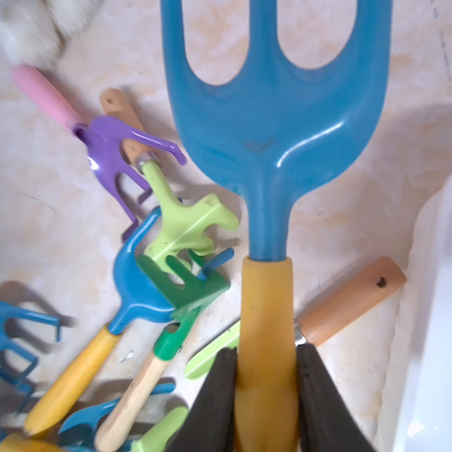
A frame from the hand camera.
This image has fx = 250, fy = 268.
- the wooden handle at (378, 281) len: 7.9 centimetres
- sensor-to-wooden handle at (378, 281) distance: 17.5 centimetres
